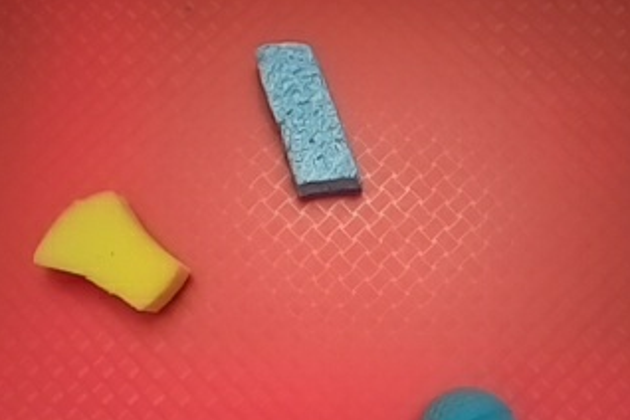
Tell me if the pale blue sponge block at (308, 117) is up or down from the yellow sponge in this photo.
up
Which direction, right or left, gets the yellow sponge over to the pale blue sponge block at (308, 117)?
right
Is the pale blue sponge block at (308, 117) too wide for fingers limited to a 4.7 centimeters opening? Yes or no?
no
